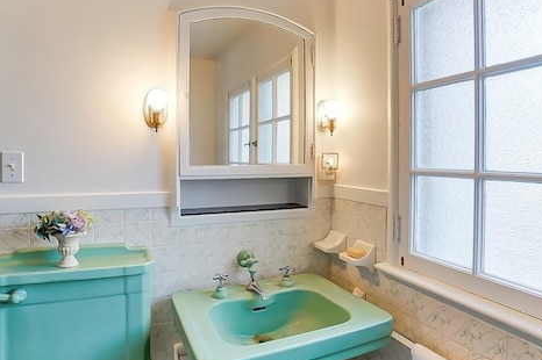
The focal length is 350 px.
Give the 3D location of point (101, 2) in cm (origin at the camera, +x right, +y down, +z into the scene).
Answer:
(-67, -71, 133)

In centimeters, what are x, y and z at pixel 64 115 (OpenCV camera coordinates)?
(-80, -25, 130)

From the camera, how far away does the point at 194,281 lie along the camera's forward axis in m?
1.53

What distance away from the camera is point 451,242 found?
120 cm

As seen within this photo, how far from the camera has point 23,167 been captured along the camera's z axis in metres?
1.26

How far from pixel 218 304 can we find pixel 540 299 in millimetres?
1029

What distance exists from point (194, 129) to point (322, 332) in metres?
0.92

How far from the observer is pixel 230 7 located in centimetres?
150

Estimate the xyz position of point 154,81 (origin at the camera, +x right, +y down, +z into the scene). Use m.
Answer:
(-0.49, -0.41, 1.42)

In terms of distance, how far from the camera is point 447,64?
46.6 inches

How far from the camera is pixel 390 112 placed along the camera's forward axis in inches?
54.0

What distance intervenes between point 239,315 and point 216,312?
4.3 inches

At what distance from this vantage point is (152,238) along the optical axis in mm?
1447

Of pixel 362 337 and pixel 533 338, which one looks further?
pixel 362 337

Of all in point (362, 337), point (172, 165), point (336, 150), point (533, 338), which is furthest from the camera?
point (336, 150)

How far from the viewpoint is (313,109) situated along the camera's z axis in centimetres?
169

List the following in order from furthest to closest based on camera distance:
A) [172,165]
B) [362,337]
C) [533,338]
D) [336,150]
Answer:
[336,150] > [172,165] > [362,337] > [533,338]

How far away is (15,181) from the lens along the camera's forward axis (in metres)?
1.25

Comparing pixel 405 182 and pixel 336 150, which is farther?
pixel 336 150

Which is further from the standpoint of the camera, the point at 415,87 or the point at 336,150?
the point at 336,150

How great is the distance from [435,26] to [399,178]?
56 cm

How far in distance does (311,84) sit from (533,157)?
0.97 m

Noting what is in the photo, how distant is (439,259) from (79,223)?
1.26m
